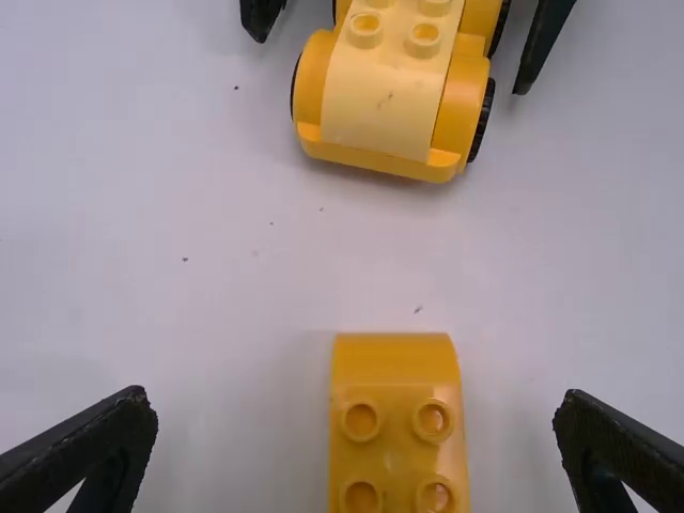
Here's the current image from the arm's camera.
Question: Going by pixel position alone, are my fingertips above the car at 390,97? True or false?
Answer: False.

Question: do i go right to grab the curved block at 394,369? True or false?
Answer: True.

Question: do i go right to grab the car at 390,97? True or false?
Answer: True.

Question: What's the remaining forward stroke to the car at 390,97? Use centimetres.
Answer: ~5.3 centimetres.

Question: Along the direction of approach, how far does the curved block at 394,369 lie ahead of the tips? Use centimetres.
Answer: ~1.0 centimetres.

